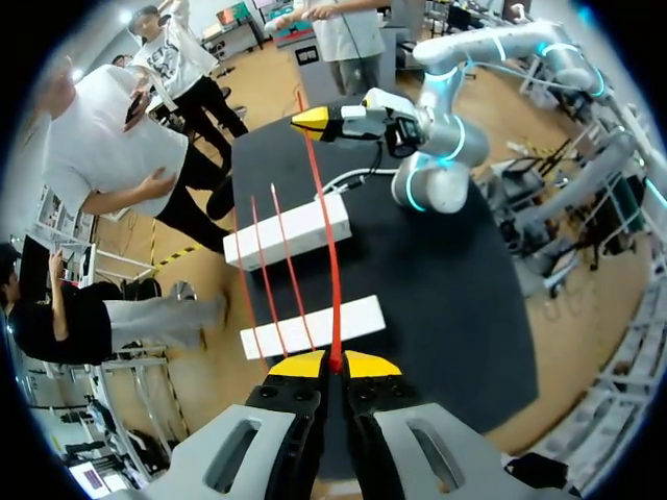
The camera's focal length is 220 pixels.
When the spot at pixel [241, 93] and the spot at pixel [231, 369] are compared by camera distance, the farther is the spot at pixel [241, 93].
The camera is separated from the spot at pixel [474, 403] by 0.39 m.
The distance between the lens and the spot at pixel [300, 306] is 0.40 m.
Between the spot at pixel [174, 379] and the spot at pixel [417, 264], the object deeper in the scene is the spot at pixel [174, 379].
